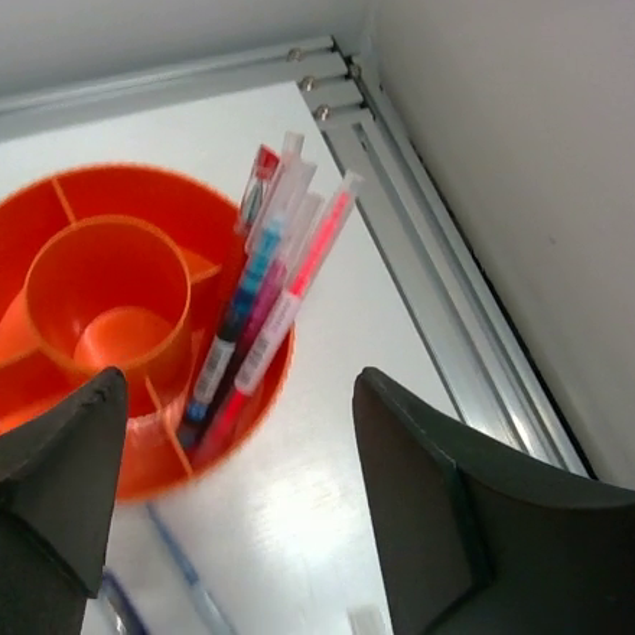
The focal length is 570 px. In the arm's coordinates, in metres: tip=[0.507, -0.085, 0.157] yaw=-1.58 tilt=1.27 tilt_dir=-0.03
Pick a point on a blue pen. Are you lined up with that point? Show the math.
Blue pen: pixel (293, 184)
Spot straight below the gripper: (224, 442)
Gap right in the picture ≈ 0.023 m
Gap up in the picture ≈ 0.087 m
Picture right, in the arm's axes = (cos(yaw), sin(yaw)) = (cos(-1.58), sin(-1.58)) = (-0.009, -1.000)
Picture up, in the arm's axes = (-sin(yaw), cos(yaw)) = (1.000, -0.009)
Move = gap right × picture right + gap up × picture up = 0.023 × (-0.009, -1.000) + 0.087 × (1.000, -0.009) = (0.087, -0.024) m
Target = tip + move = (0.507, -0.085) + (0.087, -0.024) = (0.594, -0.109) m
Length of the move = √(0.087² + (-0.024)²) = 0.090 m
Lined up (within 0.02 m)? 0.090 ≥ 0.02, so no
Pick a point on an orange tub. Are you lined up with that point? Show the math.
Orange tub: pixel (85, 274)
Spot straight below the gripper: (224, 442)
Gap right in the picture ≈ -0.061 m
Gap up in the picture ≈ 0.070 m
Picture right, in the arm's axes = (cos(yaw), sin(yaw)) = (cos(-1.58), sin(-1.58)) = (-0.009, -1.000)
Picture up, in the arm's axes = (-sin(yaw), cos(yaw)) = (1.000, -0.009)
Move = gap right × picture right + gap up × picture up = -0.061 × (-0.009, -1.000) + 0.070 × (1.000, -0.009) = (0.071, 0.060) m
Target = tip + move = (0.507, -0.085) + (0.071, 0.060) = (0.578, -0.025) m
Length of the move = √(0.071² + 0.060²) = 0.093 m
Lined up (within 0.02 m)? 0.093 ≥ 0.02, so no
